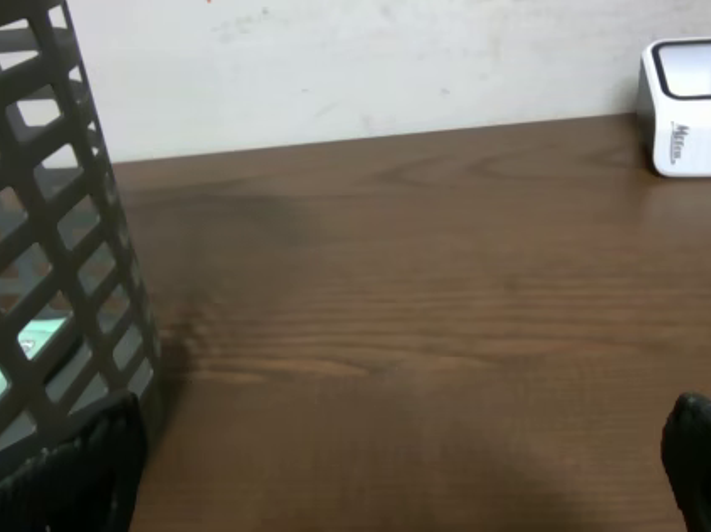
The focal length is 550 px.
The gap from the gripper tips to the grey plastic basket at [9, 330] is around 0.16 m.
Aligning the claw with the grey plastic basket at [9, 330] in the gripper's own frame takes 0.13 m to the left and 0.04 m down.
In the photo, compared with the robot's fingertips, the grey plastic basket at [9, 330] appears higher.
